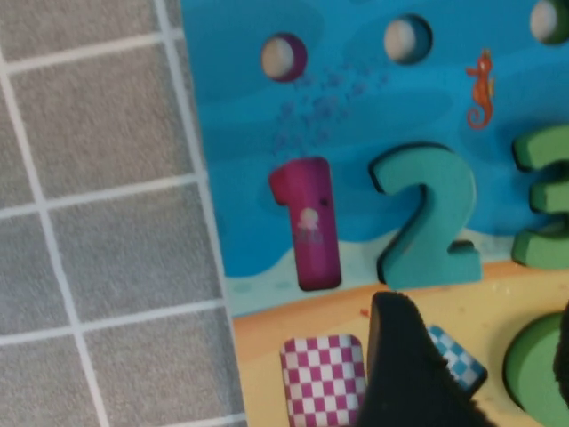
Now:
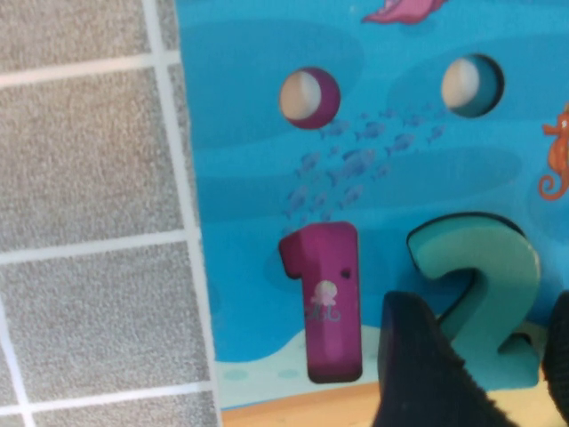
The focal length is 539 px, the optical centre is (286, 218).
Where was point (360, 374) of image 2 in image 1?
[340, 282]
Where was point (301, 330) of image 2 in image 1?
[291, 248]
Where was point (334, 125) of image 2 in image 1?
[304, 79]
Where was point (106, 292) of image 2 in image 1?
[137, 227]
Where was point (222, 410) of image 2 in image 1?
[233, 318]
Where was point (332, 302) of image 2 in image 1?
[315, 227]
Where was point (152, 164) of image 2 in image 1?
[166, 120]
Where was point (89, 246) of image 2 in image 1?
[121, 191]
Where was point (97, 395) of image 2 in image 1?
[133, 313]
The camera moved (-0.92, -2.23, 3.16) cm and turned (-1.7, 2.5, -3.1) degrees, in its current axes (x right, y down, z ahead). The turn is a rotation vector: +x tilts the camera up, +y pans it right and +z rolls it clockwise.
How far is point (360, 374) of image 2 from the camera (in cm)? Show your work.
Same point in image 1: (340, 282)
Lens distortion: small
With the camera's turn undone = (340, 282) rotated by (1.7, -2.5, 3.1) degrees = (313, 268)
Parallax in y = 268 − 374 = -106 px
Pixels from centre = 268 − 218 = 50 px
Depth = (focal length × move down − pixels from centre × move ahead) ÷ parallax = (539 × (-2.23) − 50 × 3.16) ÷ (-106) = (-1201.97 − 158) ÷ (-106) = -1359.97 ÷ (-106) = 12.8 cm
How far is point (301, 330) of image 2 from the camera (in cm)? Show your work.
Same point in image 1: (291, 248)
Lens distortion: small
With the camera's turn undone = (291, 248) rotated by (1.7, -2.5, 3.1) degrees = (266, 232)
Parallax in y = 232 − 330 = -98 px
Pixels from centre = 232 − 218 = 14 px
Depth = (focal length × move down − pixels from centre × move ahead) ÷ parallax = (539 × (-2.23) − 14 × 3.16) ÷ (-98) = (-1201.97 − 44.24) ÷ (-98) = -1246.21 ÷ (-98) = 12.7 cm
